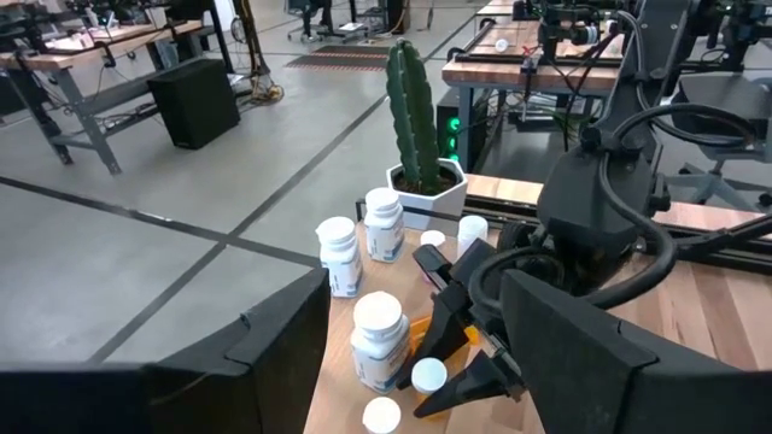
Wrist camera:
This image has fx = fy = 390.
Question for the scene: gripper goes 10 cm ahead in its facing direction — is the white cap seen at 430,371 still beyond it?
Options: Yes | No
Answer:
Yes
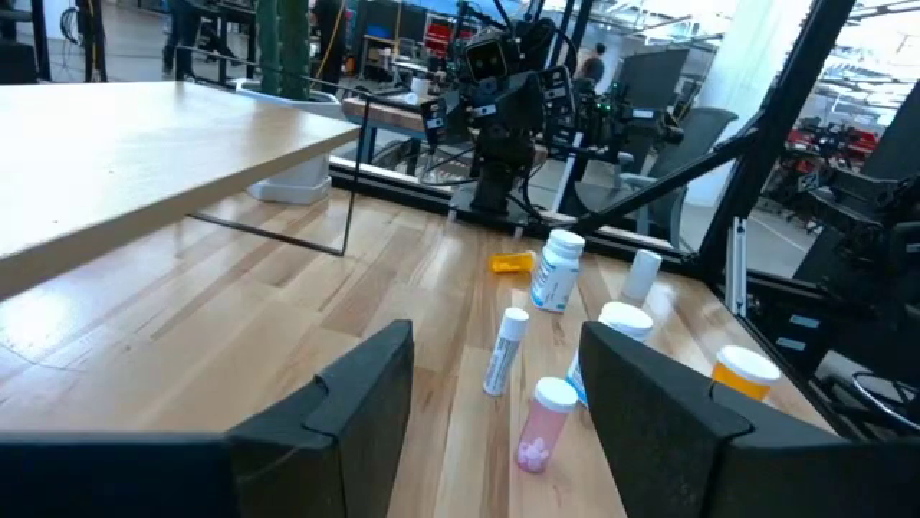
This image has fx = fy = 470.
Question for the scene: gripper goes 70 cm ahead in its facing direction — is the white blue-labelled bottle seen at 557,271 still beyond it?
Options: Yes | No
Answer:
No
